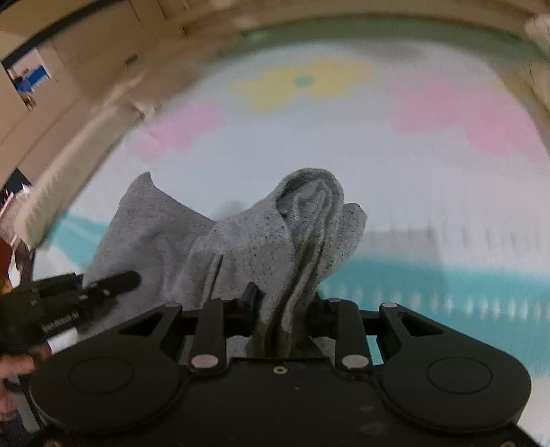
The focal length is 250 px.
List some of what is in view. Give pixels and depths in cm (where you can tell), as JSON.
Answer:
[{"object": "cream pillow", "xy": [69, 179], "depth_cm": 57.4}, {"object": "pants", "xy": [275, 241]}, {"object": "teal band", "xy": [447, 285]}]

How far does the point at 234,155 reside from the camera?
42.0 centimetres

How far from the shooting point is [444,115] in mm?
334

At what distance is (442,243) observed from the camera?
0.227m

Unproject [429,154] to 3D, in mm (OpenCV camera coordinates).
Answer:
(212, -100, 299)

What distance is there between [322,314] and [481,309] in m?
0.199

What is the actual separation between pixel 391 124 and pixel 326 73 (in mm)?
261

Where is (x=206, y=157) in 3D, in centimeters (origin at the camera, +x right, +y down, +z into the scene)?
(-13.0, -12.6, 44.4)

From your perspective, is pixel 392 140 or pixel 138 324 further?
pixel 392 140

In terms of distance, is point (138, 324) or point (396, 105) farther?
point (396, 105)

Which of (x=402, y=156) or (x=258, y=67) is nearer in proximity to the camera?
(x=402, y=156)

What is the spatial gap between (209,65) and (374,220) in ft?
3.051

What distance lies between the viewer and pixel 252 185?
0.364m

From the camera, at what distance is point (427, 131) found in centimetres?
32.6

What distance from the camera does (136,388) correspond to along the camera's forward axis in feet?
0.135

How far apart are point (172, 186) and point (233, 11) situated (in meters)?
0.993

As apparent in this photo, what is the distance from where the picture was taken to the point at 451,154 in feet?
0.942

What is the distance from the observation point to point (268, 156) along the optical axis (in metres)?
0.392
